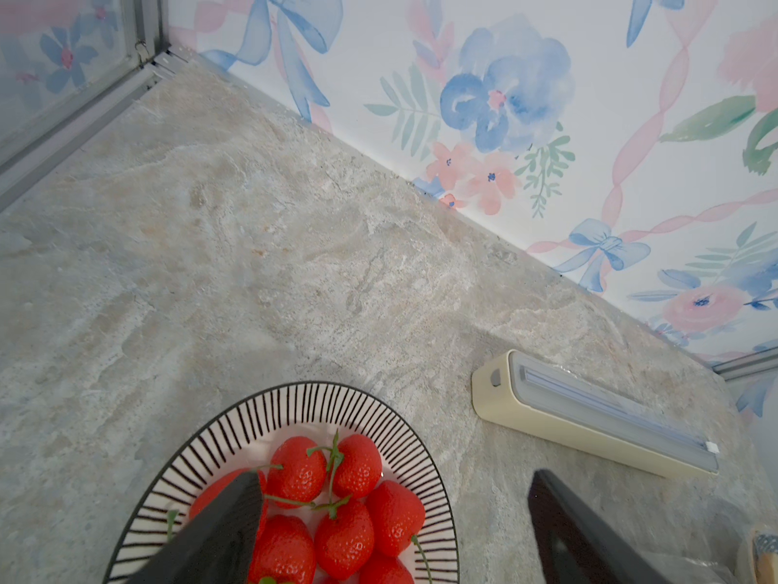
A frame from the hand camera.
The gripper's remaining advance to be level with the strawberry plate seen at (301, 400) is 11cm.
Centering the tool tip on the strawberry plate seen at (301, 400) calls for a sideways translation of 7cm left.
